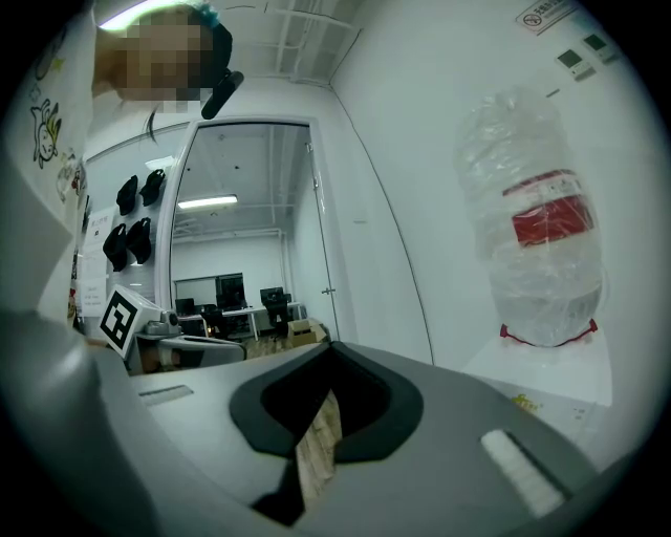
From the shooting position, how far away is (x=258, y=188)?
3371 millimetres

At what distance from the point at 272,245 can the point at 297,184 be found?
195.1 cm

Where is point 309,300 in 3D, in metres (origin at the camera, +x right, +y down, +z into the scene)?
(-0.438, 0.677, 2.946)

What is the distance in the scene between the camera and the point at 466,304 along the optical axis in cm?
45.5

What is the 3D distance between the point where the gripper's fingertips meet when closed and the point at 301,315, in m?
3.994

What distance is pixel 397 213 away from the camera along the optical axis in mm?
746

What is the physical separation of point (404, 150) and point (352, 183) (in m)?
0.446

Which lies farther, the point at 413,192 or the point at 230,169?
the point at 230,169

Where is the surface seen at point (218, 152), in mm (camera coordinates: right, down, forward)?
(-2142, -2111, 2205)

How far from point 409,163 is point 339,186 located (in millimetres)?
490

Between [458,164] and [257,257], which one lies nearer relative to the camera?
[458,164]

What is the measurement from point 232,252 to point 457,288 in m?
4.885

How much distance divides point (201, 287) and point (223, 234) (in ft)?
5.363

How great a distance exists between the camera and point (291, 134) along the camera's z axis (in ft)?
7.415

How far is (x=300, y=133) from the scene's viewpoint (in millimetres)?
2294

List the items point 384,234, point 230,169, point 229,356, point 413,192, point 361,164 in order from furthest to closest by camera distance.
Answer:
point 230,169 > point 361,164 > point 384,234 > point 413,192 > point 229,356

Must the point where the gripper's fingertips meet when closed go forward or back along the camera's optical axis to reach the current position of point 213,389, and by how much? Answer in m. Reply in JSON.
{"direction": "back", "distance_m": 0.063}

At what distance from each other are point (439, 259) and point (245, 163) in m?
3.661

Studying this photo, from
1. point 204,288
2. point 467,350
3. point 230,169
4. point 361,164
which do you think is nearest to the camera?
point 467,350

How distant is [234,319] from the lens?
140.98 inches

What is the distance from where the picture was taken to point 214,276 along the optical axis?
3783mm

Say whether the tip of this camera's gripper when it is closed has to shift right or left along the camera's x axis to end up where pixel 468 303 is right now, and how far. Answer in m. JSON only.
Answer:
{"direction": "right", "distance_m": 0.483}

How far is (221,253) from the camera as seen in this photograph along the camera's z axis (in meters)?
3.948

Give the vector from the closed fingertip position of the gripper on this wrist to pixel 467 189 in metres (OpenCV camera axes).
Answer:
(0.307, -0.222, 0.164)

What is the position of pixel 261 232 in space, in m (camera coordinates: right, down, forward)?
(-2.071, -0.951, 4.324)

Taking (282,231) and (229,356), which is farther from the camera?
(282,231)

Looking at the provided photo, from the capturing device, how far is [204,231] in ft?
12.270
